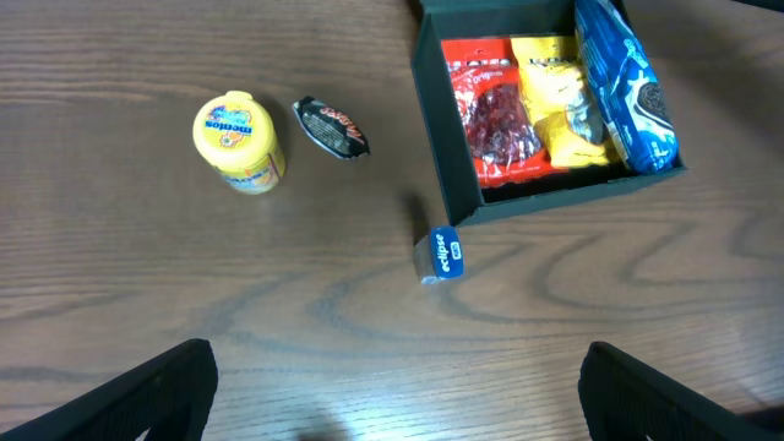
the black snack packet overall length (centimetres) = 8
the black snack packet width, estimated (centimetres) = 4
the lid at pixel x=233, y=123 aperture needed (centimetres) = 6
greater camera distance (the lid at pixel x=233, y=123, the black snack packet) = black snack packet
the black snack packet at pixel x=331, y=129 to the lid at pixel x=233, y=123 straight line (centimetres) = 11
